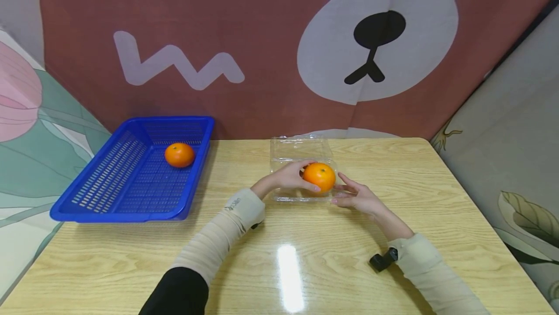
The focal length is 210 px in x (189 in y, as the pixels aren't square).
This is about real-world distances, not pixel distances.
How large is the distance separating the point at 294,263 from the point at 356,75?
489mm

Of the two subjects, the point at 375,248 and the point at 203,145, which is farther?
the point at 203,145

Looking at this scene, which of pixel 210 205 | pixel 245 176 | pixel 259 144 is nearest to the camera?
pixel 210 205

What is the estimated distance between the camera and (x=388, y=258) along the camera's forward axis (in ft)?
1.286

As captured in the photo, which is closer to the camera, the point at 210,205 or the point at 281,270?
the point at 281,270

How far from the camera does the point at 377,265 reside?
1.290ft

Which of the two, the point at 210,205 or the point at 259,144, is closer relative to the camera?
the point at 210,205

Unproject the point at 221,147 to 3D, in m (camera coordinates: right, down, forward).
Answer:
(-0.182, -0.038, 0.669)

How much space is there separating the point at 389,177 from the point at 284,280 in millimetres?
394

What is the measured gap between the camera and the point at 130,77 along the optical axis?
0.507 m

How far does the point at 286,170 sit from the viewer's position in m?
0.449

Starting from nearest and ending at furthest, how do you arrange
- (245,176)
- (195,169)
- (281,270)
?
(281,270), (195,169), (245,176)

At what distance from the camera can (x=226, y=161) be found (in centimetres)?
62.3

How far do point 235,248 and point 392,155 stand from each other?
1.708 feet

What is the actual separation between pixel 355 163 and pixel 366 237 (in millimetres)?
230

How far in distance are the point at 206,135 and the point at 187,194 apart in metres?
0.191

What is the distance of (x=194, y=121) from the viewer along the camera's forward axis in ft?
1.996

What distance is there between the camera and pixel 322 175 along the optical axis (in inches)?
18.01

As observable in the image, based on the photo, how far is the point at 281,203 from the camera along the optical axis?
1.697 feet

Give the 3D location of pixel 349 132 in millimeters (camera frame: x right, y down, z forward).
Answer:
(225, -89, 649)

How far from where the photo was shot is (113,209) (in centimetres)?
51.3

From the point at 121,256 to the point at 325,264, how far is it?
0.430 meters

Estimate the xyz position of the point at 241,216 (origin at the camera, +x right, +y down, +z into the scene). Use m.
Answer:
(-0.063, 0.116, 0.368)
